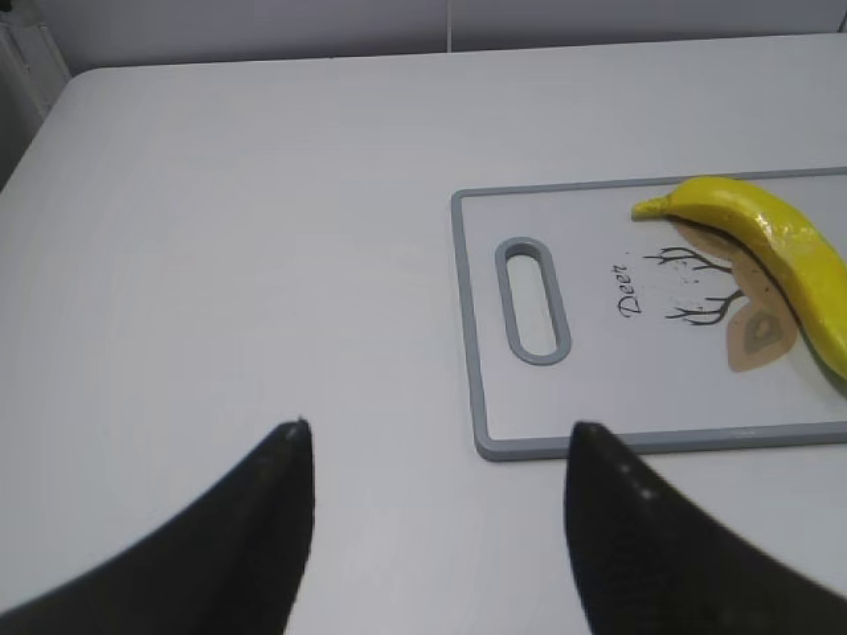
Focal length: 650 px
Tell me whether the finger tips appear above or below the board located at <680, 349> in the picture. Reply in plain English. The finger tips appear below the board located at <680, 349> in the picture.
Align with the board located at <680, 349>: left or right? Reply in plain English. To reach the board located at <680, 349>, the hand has to go right.
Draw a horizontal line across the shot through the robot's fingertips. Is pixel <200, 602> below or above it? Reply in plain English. Pixel <200, 602> appears below the robot's fingertips in the shot.
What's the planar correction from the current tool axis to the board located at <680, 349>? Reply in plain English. To line the gripper up with the board located at <680, 349> in its own frame, it should move 6.1 inches to the right and 4.0 inches down.
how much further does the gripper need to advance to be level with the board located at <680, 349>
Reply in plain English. The gripper's remaining advance to be level with the board located at <680, 349> is 10.8 inches.
